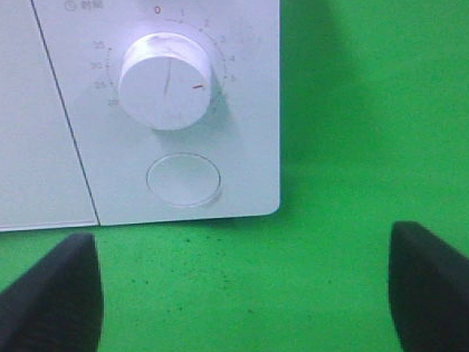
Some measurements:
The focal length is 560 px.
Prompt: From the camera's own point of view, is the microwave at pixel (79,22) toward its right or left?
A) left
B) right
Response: A)

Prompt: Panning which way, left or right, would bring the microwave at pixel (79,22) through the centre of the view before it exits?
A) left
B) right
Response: A)

